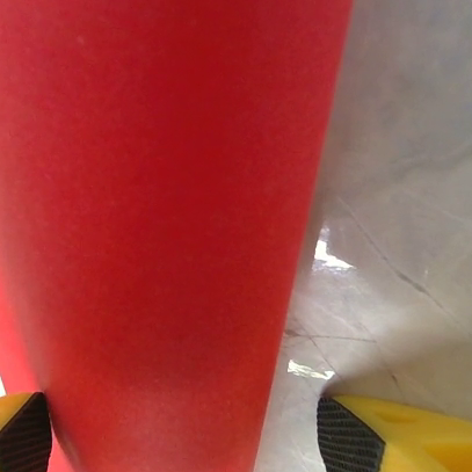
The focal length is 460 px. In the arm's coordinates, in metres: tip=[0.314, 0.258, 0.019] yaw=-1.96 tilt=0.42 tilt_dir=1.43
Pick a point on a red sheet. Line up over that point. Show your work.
Red sheet: pixel (124, 116)
Spot straight below the gripper: (187, 414)
Error right in the image ≈ -0.009 m
Error up in the image ≈ 0.060 m
Image right, in the arm's axes = (cos(yaw), sin(yaw)) = (cos(-1.96), sin(-1.96)) = (-0.379, -0.925)
Image up, in the arm's axes = (-sin(yaw), cos(yaw)) = (0.925, -0.379)
Move = error right * image right + error up * image up = -0.009 * (-0.379, -0.925) + 0.060 * (0.925, -0.379) = (0.059, -0.014) m
New position = tip + move = (0.314, 0.258) + (0.059, -0.014) = (0.373, 0.244) m
Distance to move = sqrt(0.059^2 + (-0.014)^2) = 0.061 m
Lined up before moving (within 0.02 m)? 0.061 >= 0.02, so no
